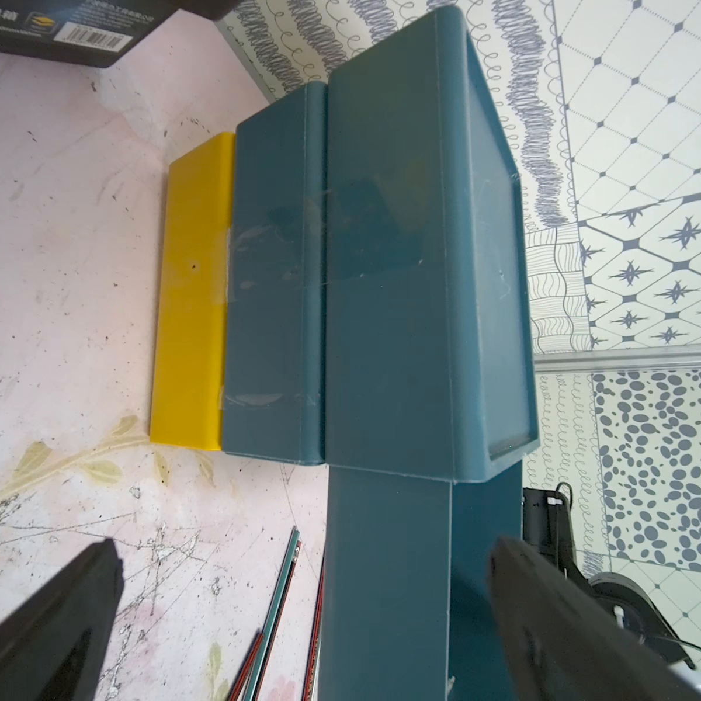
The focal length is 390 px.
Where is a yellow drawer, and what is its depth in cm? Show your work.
Location: (193, 291)
Opposite edges: (184, 447), (198, 146)
Apparent span = √((198 − 184)² + (447 − 146)²) = 301 px
Actual span ≈ 19.5 cm
Distance = focal length × actual span / apparent span = 390 × 19.5 / 301 = 25.3 cm
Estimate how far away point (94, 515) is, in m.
0.25
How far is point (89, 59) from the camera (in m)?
0.26
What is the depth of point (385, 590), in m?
0.17
